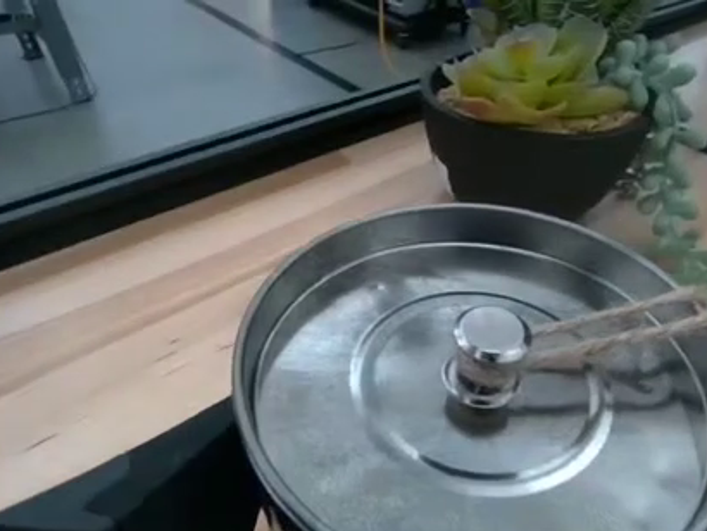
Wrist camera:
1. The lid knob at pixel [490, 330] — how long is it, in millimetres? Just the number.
16
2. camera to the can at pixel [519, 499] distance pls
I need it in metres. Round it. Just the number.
0.08
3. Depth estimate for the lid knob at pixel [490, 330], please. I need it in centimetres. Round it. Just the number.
9
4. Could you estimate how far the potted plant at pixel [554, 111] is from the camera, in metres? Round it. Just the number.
0.21
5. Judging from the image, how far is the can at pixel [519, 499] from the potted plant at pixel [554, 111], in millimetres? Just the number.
168
